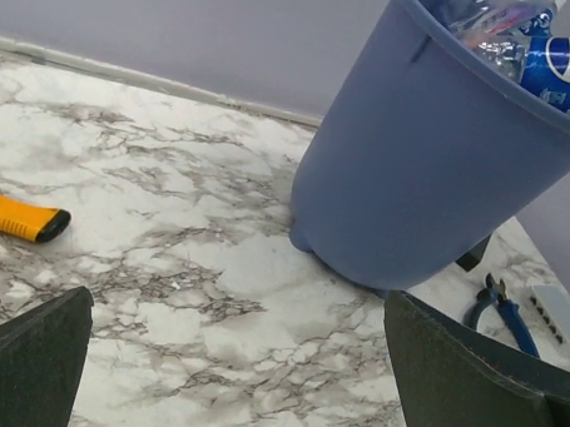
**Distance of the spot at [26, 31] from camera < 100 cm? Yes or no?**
Yes.

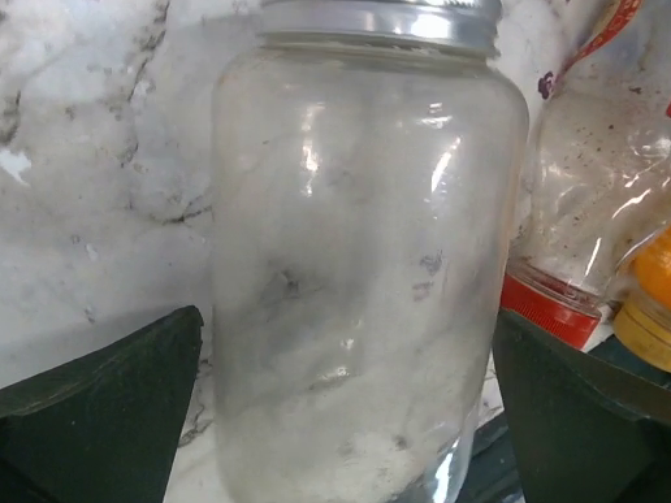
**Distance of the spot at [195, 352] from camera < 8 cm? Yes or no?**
No.

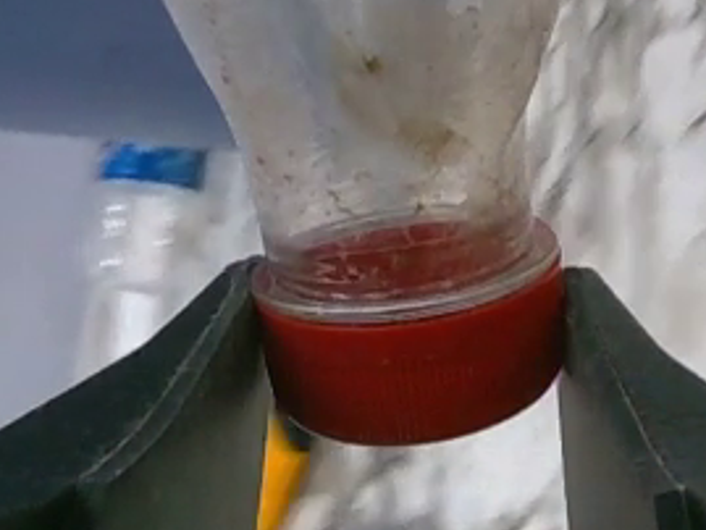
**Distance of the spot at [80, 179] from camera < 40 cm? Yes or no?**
No.

